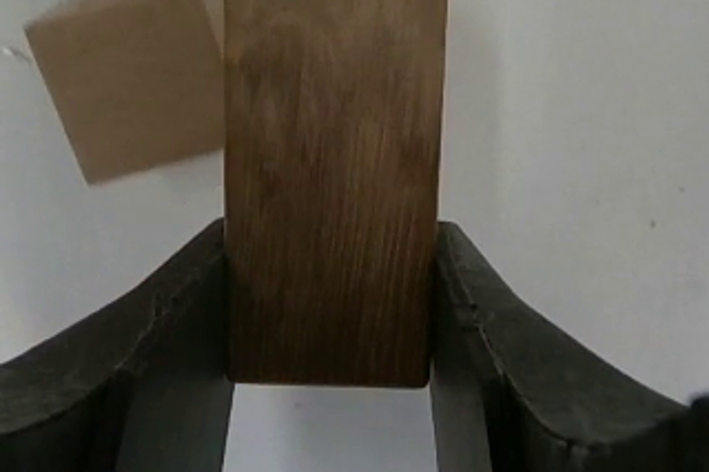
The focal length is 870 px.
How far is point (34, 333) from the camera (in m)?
0.194
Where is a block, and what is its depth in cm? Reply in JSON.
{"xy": [335, 56], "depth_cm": 12.3}
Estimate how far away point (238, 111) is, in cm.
12.5
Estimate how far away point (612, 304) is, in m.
0.193
